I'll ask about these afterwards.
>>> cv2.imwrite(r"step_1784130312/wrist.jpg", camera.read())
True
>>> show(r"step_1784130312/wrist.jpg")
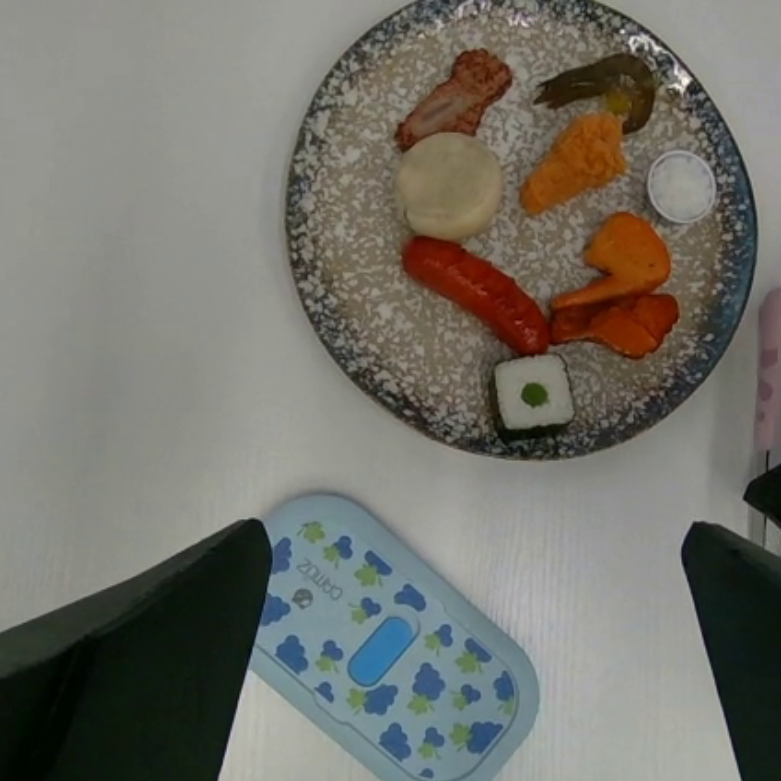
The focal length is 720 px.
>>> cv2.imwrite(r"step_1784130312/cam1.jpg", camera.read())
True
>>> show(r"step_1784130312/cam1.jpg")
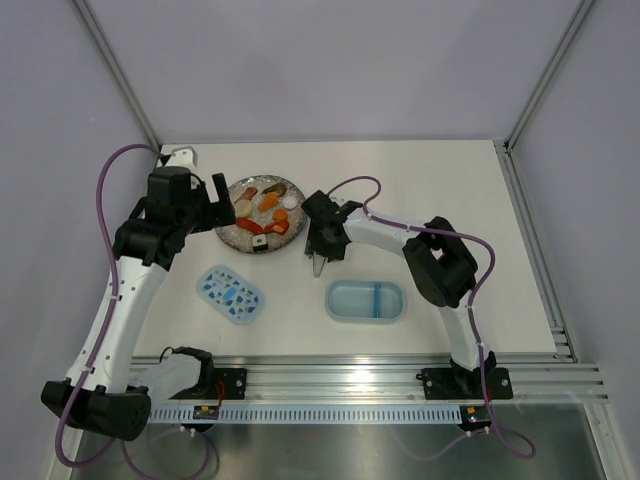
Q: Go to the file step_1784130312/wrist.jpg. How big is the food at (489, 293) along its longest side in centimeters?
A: 9.2
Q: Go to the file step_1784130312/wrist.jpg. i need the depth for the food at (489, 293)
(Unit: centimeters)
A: 38.4
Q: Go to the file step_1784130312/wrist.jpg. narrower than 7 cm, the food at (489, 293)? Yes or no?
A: yes
